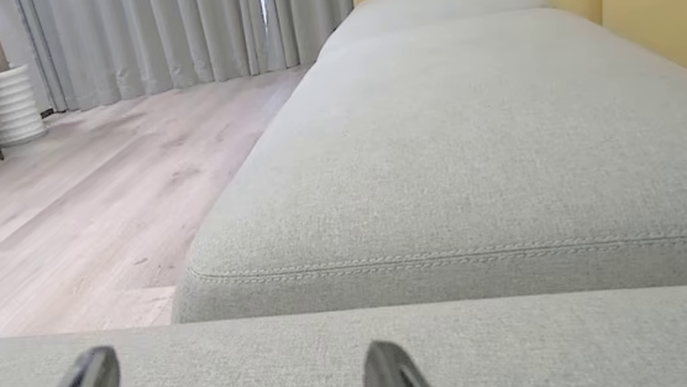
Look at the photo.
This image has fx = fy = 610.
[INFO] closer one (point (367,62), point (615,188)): Point (615,188)
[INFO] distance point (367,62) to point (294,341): 33.4 inches
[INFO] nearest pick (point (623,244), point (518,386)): Point (518,386)
